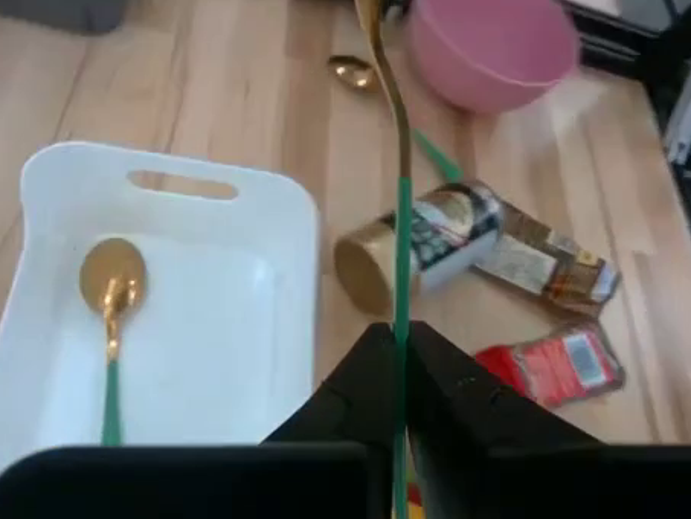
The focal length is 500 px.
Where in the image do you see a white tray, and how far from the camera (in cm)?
(249, 211), 28.8 cm

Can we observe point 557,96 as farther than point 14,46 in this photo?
Yes

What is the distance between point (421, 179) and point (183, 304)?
0.209 metres

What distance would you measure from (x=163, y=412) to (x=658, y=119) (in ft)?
1.867

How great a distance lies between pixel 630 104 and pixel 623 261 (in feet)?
0.701

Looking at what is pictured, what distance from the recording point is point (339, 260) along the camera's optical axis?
32.3cm

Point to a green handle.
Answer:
(401, 211)

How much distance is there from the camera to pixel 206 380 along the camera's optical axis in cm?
28.2

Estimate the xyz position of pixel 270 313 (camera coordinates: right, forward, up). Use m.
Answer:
(-0.046, 0.310, -0.034)

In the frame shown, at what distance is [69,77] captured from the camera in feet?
1.142

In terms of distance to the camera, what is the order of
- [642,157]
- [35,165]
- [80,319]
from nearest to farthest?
[35,165] < [80,319] < [642,157]

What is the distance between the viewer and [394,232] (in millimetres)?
300

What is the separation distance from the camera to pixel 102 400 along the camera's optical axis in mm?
263

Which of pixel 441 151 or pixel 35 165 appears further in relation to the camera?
pixel 441 151

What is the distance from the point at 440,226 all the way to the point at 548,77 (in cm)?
20.4

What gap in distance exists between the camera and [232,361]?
29.1 cm

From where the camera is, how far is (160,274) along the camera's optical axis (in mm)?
301

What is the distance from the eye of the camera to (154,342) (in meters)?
0.283

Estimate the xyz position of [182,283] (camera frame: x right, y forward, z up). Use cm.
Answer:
(-9.9, 30.2, -1.4)
